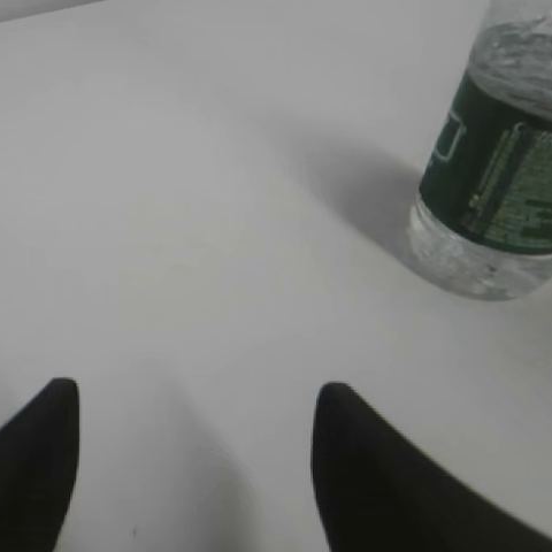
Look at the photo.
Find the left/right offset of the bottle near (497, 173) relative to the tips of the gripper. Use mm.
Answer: Approximately 97 mm to the right.
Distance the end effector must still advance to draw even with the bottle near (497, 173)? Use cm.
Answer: Still 8.4 cm.
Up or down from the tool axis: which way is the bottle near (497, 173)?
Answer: Shift up.
